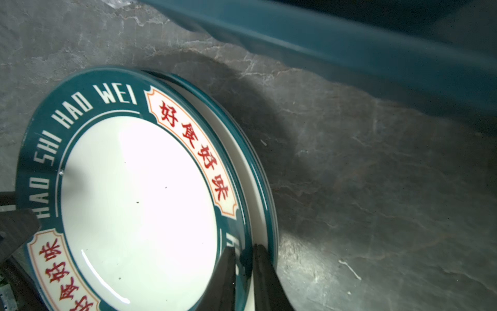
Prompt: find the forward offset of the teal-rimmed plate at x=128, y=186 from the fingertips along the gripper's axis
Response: 49 mm

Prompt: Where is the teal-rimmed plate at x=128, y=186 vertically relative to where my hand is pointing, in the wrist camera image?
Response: up 6 mm

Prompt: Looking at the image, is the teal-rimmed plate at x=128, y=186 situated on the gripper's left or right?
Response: left

